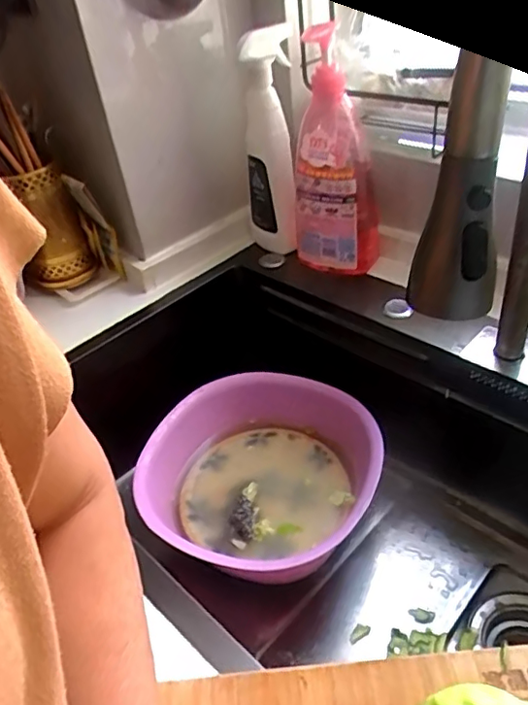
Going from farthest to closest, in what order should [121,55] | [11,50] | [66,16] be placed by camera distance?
[121,55] → [11,50] → [66,16]

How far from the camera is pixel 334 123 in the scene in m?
0.584

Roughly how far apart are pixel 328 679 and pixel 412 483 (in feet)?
1.202

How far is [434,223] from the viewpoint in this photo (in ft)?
1.005

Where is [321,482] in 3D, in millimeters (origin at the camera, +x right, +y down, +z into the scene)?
(68, 152, 659)

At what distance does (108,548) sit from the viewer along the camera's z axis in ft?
1.013

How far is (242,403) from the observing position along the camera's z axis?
0.703 m

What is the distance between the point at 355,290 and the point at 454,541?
1.005ft

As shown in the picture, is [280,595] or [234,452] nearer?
[280,595]

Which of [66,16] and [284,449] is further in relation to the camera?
[284,449]

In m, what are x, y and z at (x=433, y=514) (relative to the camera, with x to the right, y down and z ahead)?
(0.195, 0.186, 0.650)

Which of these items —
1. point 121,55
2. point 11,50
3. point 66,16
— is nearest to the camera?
point 66,16

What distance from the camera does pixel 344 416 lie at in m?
0.664

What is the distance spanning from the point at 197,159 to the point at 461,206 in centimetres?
54.4

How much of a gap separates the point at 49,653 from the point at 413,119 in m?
0.549

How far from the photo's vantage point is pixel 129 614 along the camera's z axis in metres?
0.302

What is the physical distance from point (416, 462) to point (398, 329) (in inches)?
6.93

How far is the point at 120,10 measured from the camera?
0.809 metres

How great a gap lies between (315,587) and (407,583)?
0.320 ft

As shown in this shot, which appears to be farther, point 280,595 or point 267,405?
point 267,405

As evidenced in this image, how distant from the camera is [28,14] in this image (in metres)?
0.592

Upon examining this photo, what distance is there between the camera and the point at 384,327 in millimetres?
616

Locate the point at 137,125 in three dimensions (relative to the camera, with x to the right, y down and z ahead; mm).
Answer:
(-189, -338, 841)
